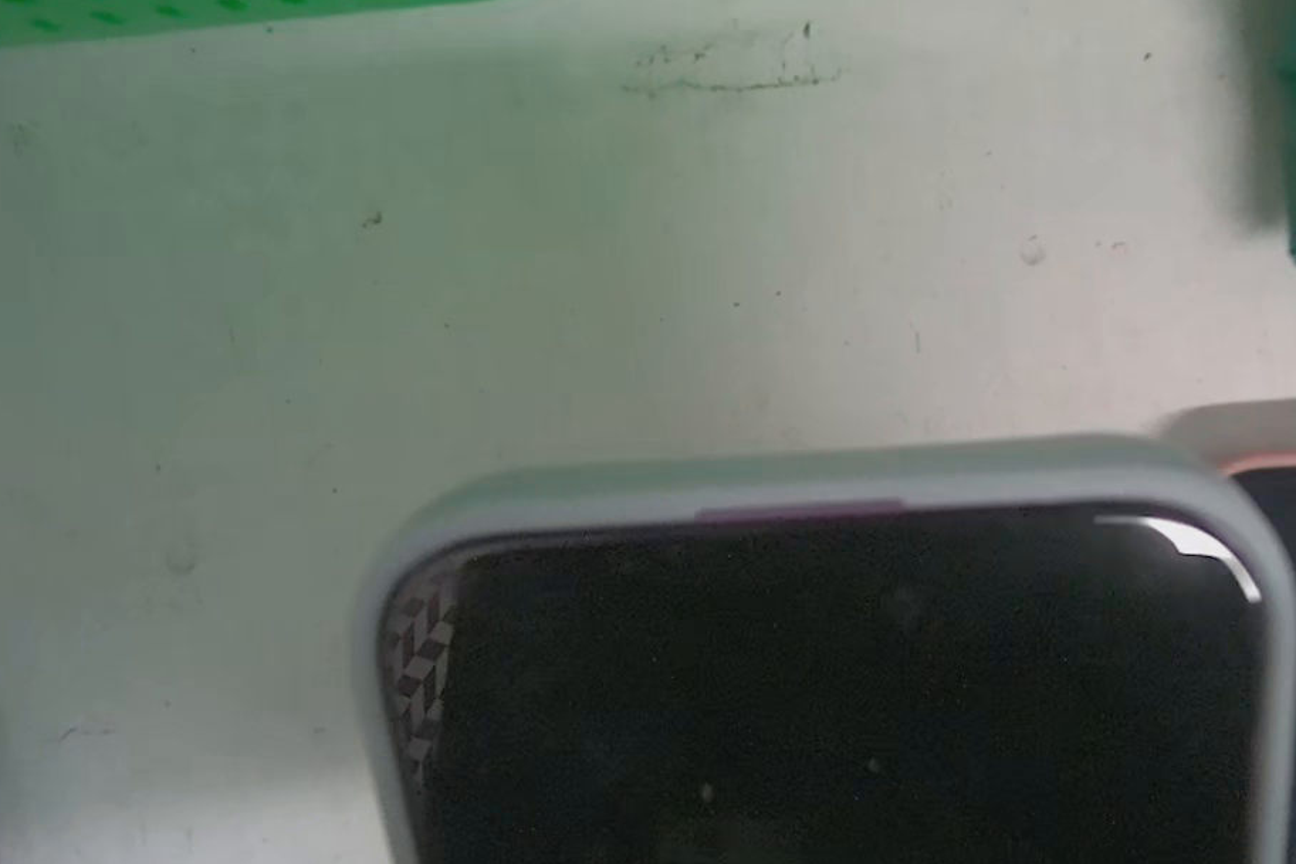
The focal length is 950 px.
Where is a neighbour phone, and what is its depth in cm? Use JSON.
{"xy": [835, 762], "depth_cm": 7.2}
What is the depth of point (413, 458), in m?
0.147
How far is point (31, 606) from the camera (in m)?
0.139
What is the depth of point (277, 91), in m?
0.144
